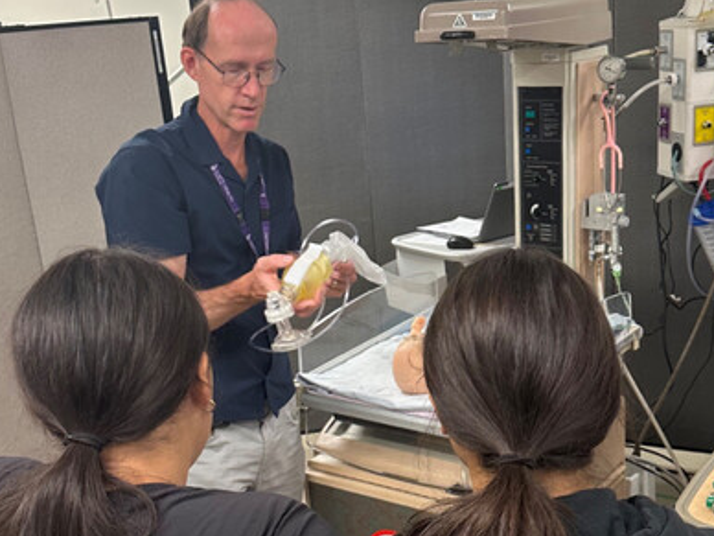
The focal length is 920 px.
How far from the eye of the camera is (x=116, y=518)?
969 millimetres

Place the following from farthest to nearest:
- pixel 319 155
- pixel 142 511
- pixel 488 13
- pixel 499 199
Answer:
pixel 319 155 > pixel 499 199 > pixel 488 13 > pixel 142 511

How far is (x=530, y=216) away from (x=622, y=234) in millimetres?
1460

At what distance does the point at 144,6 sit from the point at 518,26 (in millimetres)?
2746

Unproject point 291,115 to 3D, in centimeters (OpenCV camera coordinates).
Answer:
(-25, -59, 357)

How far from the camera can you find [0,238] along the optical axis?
106 inches

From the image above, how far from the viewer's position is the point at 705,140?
8.77 feet

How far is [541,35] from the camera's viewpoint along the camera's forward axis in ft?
6.11

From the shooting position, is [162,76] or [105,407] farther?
[162,76]

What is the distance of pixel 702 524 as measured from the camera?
1.61 meters

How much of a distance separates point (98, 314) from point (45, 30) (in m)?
1.97

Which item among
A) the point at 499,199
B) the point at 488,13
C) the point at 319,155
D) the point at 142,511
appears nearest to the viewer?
the point at 142,511

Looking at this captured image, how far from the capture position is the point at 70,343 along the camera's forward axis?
1021 mm

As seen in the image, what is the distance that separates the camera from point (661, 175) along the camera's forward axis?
3.06 m

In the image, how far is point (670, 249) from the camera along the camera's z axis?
3382mm

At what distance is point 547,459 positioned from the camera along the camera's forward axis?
1.00 metres

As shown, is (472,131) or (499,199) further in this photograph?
(472,131)

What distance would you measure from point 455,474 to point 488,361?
1158 mm

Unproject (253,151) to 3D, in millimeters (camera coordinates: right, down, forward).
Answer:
(-235, -262, 2099)

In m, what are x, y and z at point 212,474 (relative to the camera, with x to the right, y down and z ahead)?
(-0.31, 0.45, 2.02)

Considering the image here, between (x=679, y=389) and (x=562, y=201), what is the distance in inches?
67.4

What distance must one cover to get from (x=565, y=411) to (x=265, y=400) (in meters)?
1.16

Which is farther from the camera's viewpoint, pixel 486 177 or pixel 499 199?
pixel 486 177
